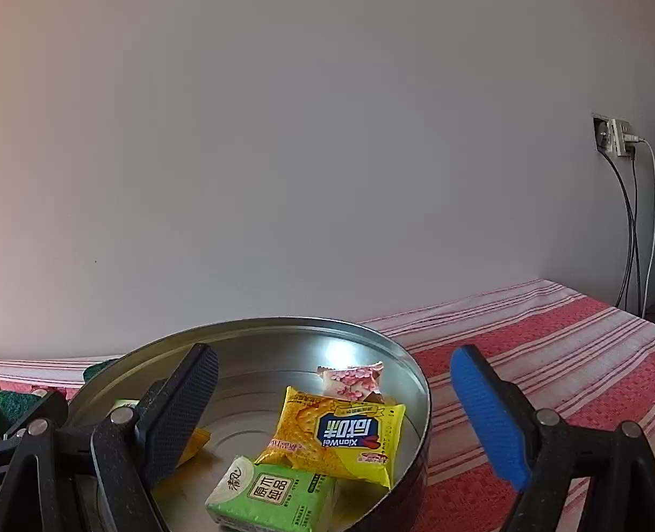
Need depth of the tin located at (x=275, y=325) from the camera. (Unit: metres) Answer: 0.320 metres, roughly.
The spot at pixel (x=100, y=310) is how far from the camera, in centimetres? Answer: It's about 38.5 centimetres away.
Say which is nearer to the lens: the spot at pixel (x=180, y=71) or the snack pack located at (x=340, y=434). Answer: The snack pack located at (x=340, y=434) is closest.
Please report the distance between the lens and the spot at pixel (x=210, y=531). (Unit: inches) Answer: Close to 5.8 inches.
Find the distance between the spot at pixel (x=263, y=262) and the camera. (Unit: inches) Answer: About 16.2 inches from the camera.
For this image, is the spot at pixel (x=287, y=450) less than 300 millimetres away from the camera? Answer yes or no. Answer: Yes.
